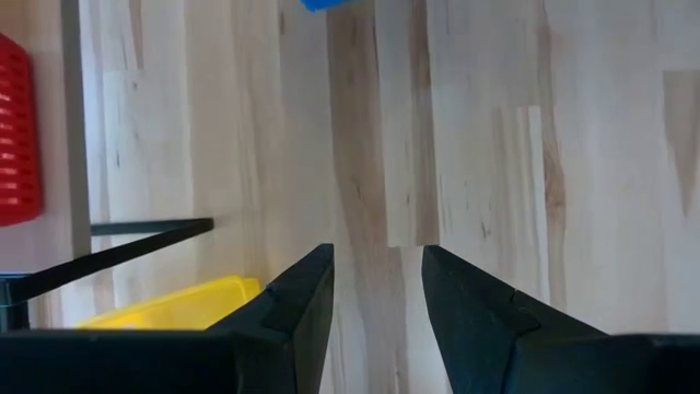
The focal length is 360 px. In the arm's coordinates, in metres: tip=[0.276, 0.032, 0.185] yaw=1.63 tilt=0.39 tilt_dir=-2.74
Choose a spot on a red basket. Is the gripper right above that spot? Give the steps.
Red basket: pixel (20, 178)
Where the gripper would land: (397, 227)
Error right in the image ~ -0.180 m
Error up in the image ~ 0.032 m
Image right, in the arm's axes = (cos(yaw), sin(yaw)) = (cos(1.63), sin(1.63)) = (-0.059, 0.998)
Image up, in the arm's axes = (-sin(yaw), cos(yaw)) = (-0.998, -0.059)
Move = error right * image right + error up * image up = -0.180 * (-0.059, 0.998) + 0.032 * (-0.998, -0.059) = (-0.021, -0.182) m
Target = tip + move = (0.276, 0.032) + (-0.021, -0.182) = (0.255, -0.150) m
Length of the move = sqrt((-0.021)**2 + (-0.182)**2) = 0.183 m
Lined up (within 0.02 m)? 0.183 >= 0.02, so no
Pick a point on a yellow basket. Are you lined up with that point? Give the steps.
Yellow basket: pixel (188, 310)
Where the gripper would land: (397, 227)
Error right in the image ~ -0.196 m
Error up in the image ~ -0.080 m
Image right, in the arm's axes = (cos(yaw), sin(yaw)) = (cos(1.63), sin(1.63)) = (-0.059, 0.998)
Image up, in the arm's axes = (-sin(yaw), cos(yaw)) = (-0.998, -0.059)
Move = error right * image right + error up * image up = -0.196 * (-0.059, 0.998) + (-0.080) * (-0.998, -0.059) = (0.091, -0.191) m
Target = tip + move = (0.276, 0.032) + (0.091, -0.191) = (0.367, -0.159) m
Length of the move = sqrt(0.091**2 + (-0.191)**2) = 0.212 m
Lined up (within 0.02 m)? 0.212 >= 0.02, so no
